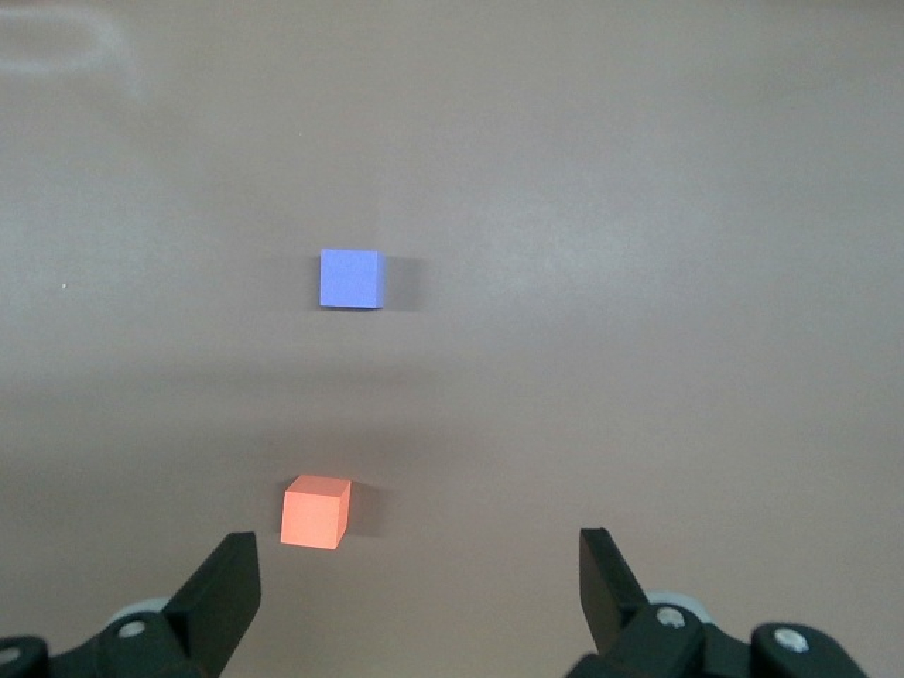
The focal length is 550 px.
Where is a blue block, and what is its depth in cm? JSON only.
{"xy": [353, 274], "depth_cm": 57.1}
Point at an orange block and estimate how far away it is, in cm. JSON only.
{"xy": [315, 504], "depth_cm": 59.2}
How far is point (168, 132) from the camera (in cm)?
62.0
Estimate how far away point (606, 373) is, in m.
0.64
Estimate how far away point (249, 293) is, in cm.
63.4
